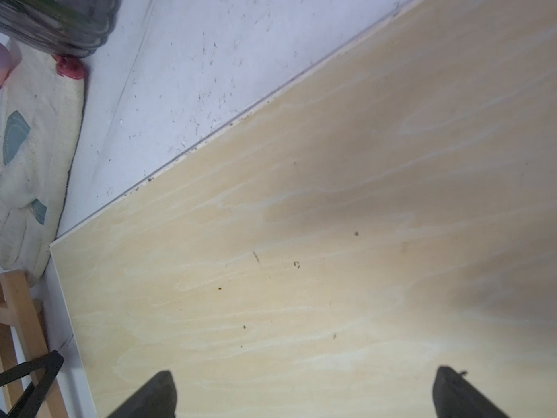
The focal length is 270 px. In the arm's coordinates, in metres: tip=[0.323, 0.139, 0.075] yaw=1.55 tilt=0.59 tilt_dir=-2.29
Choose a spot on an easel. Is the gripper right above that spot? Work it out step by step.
Easel: pixel (19, 320)
Going straight down, the gripper lands at: (352, 318)
Gap right in the picture ≈ -0.347 m
Gap up in the picture ≈ -0.058 m
Picture right, in the arm's axes = (cos(yaw), sin(yaw)) = (cos(1.55), sin(1.55)) = (0.021, 1.000)
Picture up, in the arm's axes = (-sin(yaw), cos(yaw)) = (-1.000, 0.021)
Move = gap right × picture right + gap up × picture up = -0.347 × (0.021, 1.000) + (-0.058) × (-1.000, 0.021) = (0.051, -0.348) m
New position = tip + move = (0.323, 0.139) + (0.051, -0.348) = (0.374, -0.209) m
Length of the move = √(0.051² + (-0.348)²) = 0.352 m
Lined up (within 0.02 m)? 0.352 ≥ 0.02, so no
